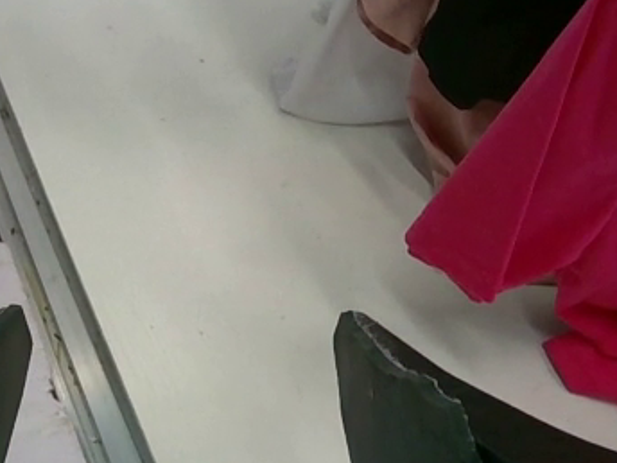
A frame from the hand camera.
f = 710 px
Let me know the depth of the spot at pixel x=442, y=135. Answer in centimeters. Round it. roughly 62 cm
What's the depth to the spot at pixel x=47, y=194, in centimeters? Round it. roughly 60 cm
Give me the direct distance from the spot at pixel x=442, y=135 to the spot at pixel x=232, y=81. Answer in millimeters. roughly 234 mm
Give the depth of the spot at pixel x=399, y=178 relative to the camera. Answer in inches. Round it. roughly 26 in
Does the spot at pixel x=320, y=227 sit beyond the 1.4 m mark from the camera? no
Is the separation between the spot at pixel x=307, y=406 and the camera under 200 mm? no
